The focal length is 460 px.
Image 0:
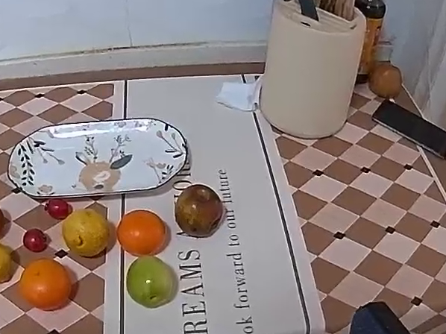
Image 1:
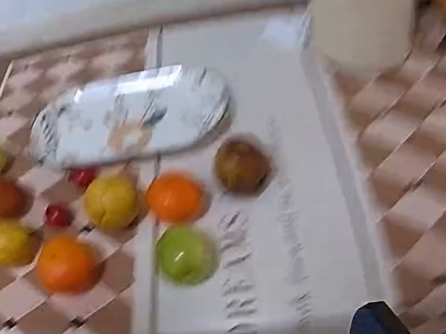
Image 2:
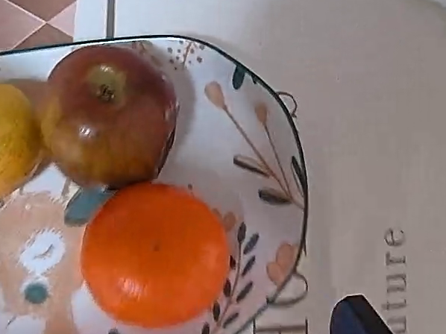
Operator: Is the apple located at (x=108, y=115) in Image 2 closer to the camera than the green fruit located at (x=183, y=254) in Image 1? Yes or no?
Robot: Yes
